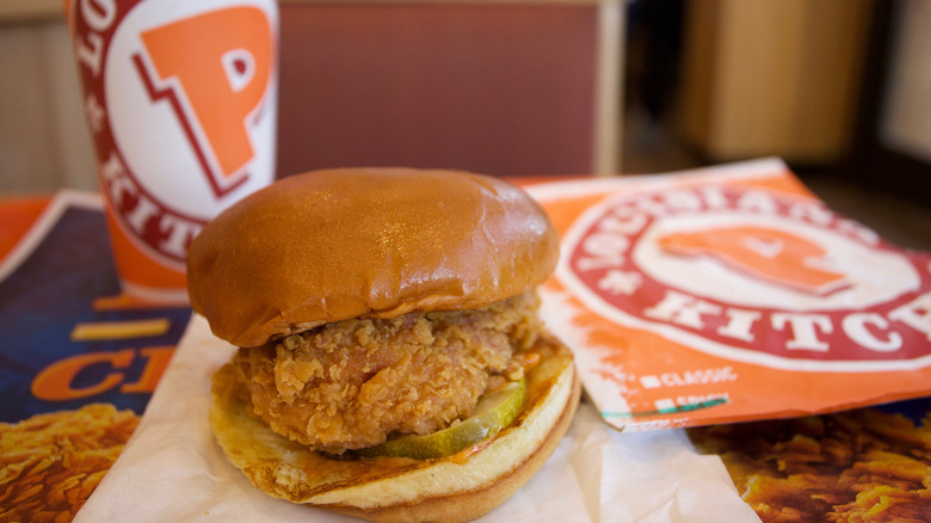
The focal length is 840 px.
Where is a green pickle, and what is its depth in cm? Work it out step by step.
Location: (461, 432)
Endpoints: (361, 455), (525, 399)
Span in the image = √((525 − 361)² + (455 − 399)²) = 173 px
Real span ≈ 5.0 cm
Distance from the camera = focal length × real span ÷ span in the image = 840 × 5.0 ÷ 173 = 24.3 cm
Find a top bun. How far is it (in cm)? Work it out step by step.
Location: (367, 251)
Endpoints: (187, 272), (549, 226)
Span in the image = √((549 − 187)² + (272 − 226)²) = 365 px
Real span ≈ 10.6 cm
Distance from the camera = focal length × real span ÷ span in the image = 840 × 10.6 ÷ 365 = 24.4 cm
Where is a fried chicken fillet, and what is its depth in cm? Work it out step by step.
Location: (387, 374)
Endpoints: (246, 402), (535, 340)
Span in the image = √((535 − 246)² + (402 − 340)²) = 296 px
Real span ≈ 8.7 cm
Distance from the camera = focal length × real span ÷ span in the image = 840 × 8.7 ÷ 296 = 24.7 cm
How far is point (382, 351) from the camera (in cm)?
25.0
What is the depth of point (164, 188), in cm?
32.9
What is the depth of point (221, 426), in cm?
26.2
